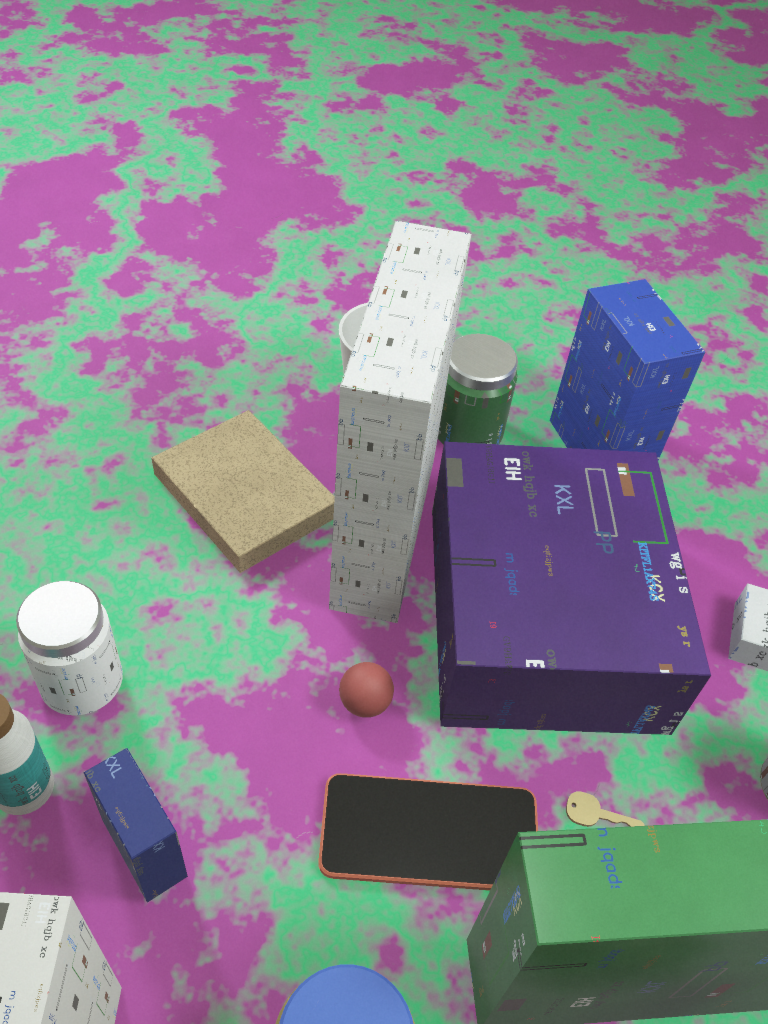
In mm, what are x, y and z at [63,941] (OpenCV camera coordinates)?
(-157, 211, 467)

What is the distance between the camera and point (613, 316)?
0.827m

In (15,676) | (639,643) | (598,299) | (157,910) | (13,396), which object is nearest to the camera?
(157,910)

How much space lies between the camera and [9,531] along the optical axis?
2.755ft

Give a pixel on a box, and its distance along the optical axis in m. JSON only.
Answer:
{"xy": [625, 372], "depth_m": 0.822}

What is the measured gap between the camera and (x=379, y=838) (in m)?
0.681

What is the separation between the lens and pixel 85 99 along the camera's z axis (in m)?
1.322

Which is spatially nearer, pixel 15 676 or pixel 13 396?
pixel 15 676

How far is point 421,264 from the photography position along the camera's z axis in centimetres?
70.2

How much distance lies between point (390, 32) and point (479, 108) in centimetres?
26.1

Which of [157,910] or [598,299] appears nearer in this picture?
[157,910]

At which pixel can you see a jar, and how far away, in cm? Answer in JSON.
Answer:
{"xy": [69, 647], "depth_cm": 66.1}

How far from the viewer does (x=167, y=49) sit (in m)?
1.433

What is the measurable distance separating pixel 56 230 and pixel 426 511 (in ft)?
1.939

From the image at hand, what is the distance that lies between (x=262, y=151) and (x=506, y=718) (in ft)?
2.864

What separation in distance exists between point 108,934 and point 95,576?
11.72 inches

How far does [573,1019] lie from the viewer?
1.991ft

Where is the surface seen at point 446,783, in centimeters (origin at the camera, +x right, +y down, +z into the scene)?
(4.7, 20.3, 71.1)

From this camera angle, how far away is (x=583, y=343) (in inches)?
34.63
